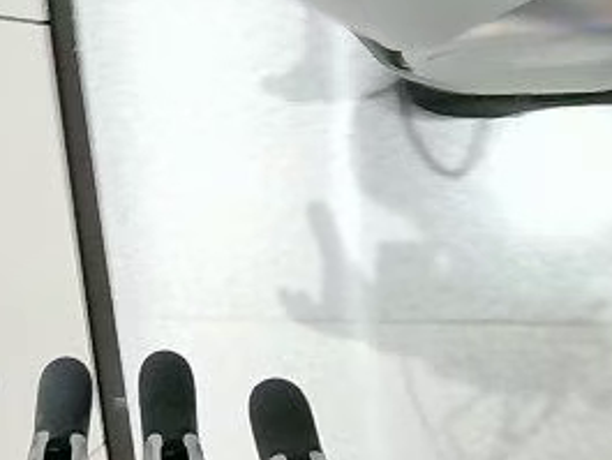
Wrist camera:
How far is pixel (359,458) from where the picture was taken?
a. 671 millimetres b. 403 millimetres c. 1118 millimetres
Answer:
a
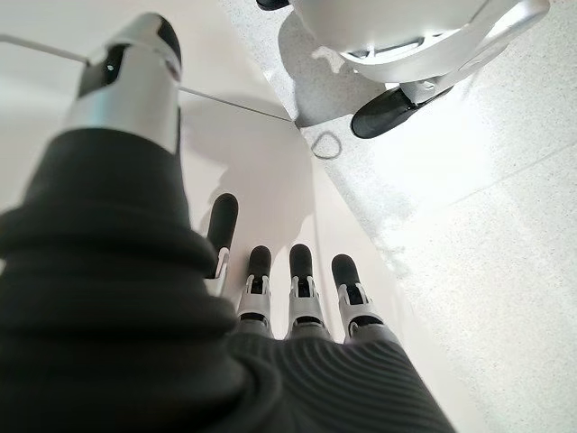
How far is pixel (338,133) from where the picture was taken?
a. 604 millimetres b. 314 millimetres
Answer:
a
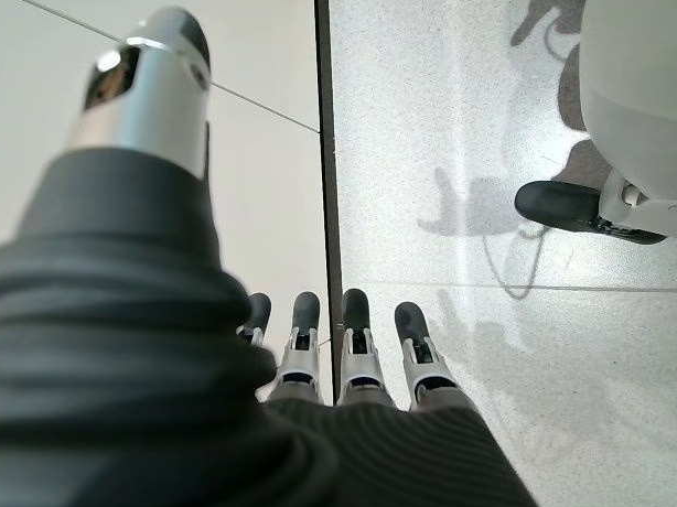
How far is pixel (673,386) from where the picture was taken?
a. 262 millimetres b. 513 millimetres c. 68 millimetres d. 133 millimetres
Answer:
b
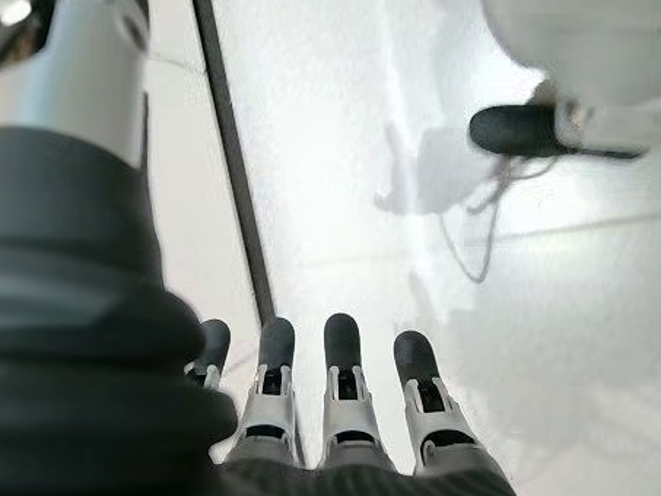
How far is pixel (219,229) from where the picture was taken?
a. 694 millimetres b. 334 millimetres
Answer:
a
